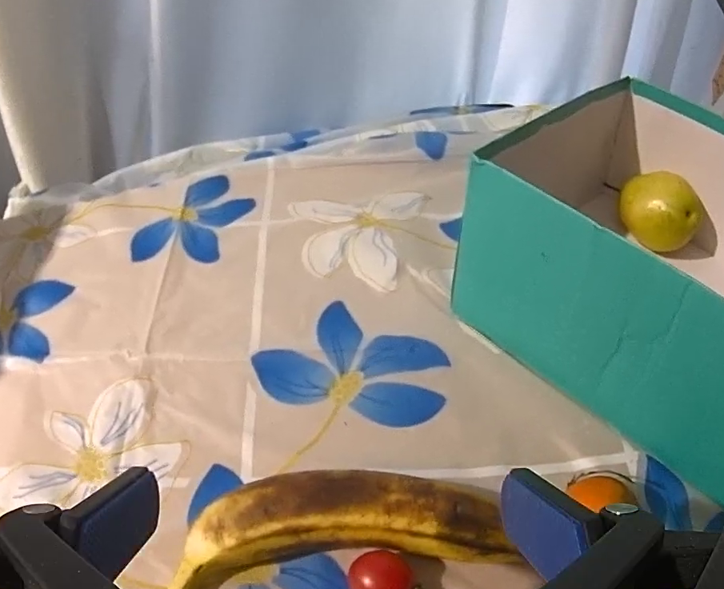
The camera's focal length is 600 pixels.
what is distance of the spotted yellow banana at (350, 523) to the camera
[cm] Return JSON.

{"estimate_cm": 24.1}

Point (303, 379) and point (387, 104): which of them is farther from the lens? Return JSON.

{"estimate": "point (387, 104)"}

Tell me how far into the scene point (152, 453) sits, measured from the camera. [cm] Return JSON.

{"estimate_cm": 29.8}

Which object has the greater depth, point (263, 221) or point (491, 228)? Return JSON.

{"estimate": "point (263, 221)"}

